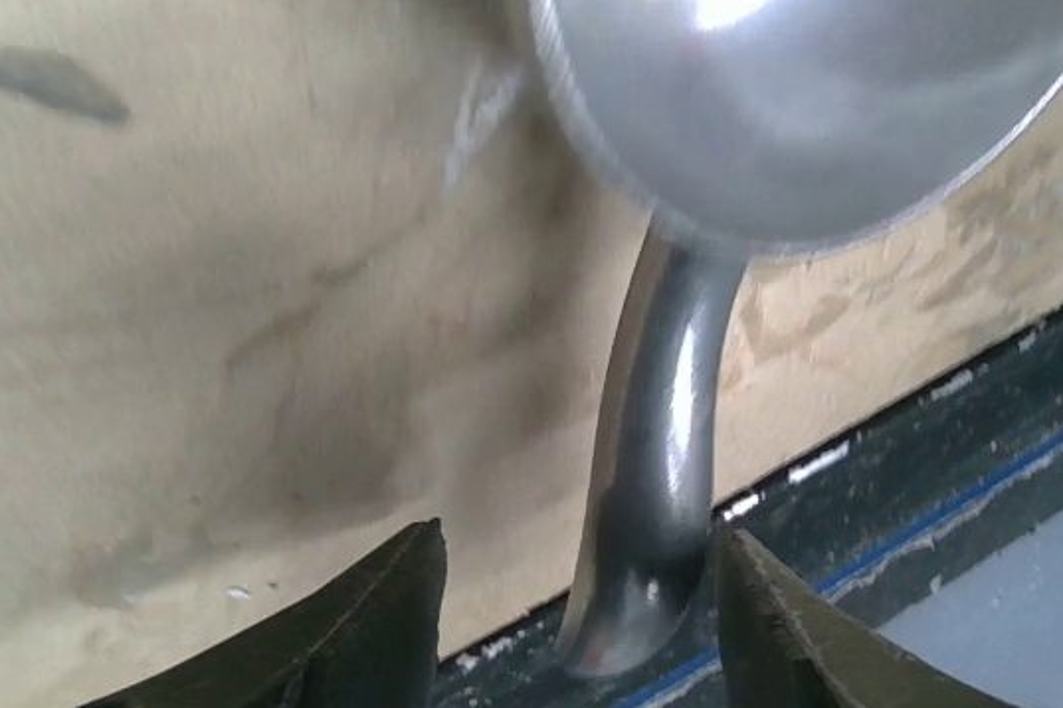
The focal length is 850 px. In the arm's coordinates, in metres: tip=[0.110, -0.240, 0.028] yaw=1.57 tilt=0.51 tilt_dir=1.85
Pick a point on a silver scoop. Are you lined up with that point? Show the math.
Silver scoop: pixel (800, 66)
Going straight down, the gripper lands at: (579, 540)
Gap right in the image ≈ 0.028 m
Gap up in the image ≈ 0.079 m
Image right, in the arm's axes = (cos(yaw), sin(yaw)) = (cos(1.57), sin(1.57)) = (0.001, 1.000)
Image up, in the arm's axes = (-sin(yaw), cos(yaw)) = (-1.000, 0.001)
Move = gap right × image right + gap up × image up = 0.028 × (0.001, 1.000) + 0.079 × (-1.000, 0.001) = (-0.079, 0.028) m
Goal = tip + move = (0.110, -0.240) + (-0.079, 0.028) = (0.031, -0.212) m
Length of the move = √((-0.079)² + 0.028²) = 0.084 m
Lined up (within 0.02 m)? 0.084 ≥ 0.02, so no
